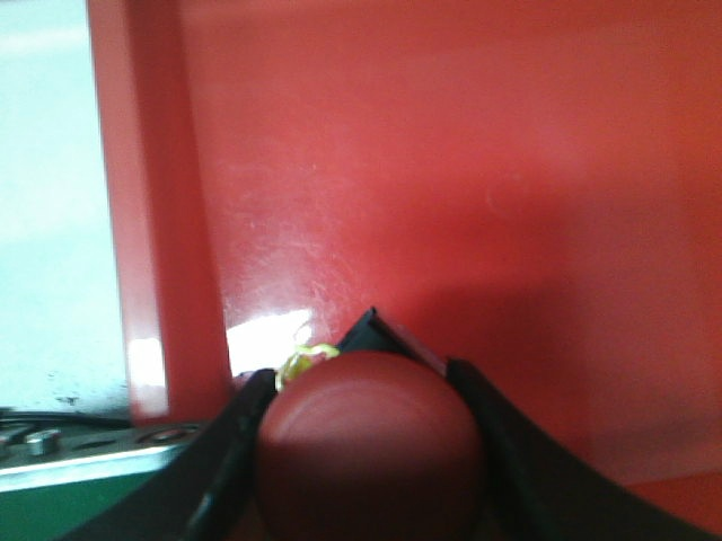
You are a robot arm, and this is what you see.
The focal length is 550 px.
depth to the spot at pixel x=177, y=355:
18.0 cm
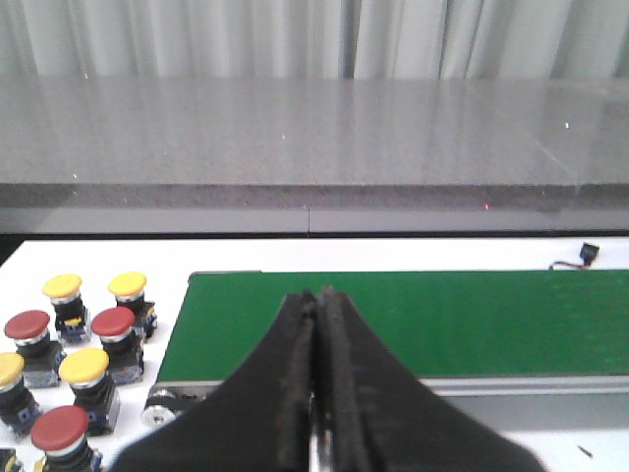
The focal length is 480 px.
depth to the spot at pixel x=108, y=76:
118.3 cm
